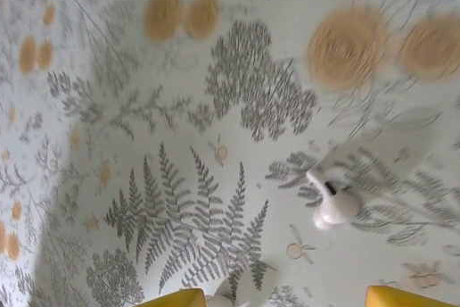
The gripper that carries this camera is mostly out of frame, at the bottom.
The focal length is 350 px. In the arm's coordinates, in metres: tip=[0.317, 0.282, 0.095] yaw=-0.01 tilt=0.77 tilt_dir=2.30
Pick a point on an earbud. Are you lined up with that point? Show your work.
Earbud: at (218, 305)
Spot straight below the gripper: (378, 263)
Offset right in the picture ~ -0.089 m
Offset up in the picture ~ -0.029 m
Picture right, in the arm's axes = (cos(yaw), sin(yaw)) = (cos(-0.01), sin(-0.01)) = (1.000, -0.010)
Picture up, in the arm's axes = (-sin(yaw), cos(yaw)) = (0.010, 1.000)
Move = offset right * picture right + offset up * picture up = -0.089 * (1.000, -0.010) + (-0.029) * (0.010, 1.000) = (-0.089, -0.028) m
Goal = tip + move = (0.317, 0.282) + (-0.089, -0.028) = (0.228, 0.254) m
Distance to move = sqrt((-0.089)**2 + (-0.028)**2) = 0.093 m
Lined up (within 0.02 m)? 0.093 >= 0.02, so no
